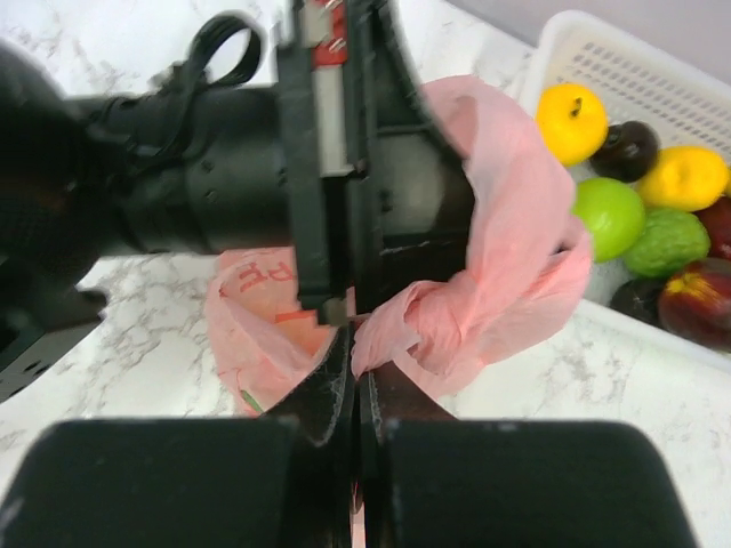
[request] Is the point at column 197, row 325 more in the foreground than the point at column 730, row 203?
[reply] yes
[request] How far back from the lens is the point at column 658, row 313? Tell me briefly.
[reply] Estimated at 0.40 meters.
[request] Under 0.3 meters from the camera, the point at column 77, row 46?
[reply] no
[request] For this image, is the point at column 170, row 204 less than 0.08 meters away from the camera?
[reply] no
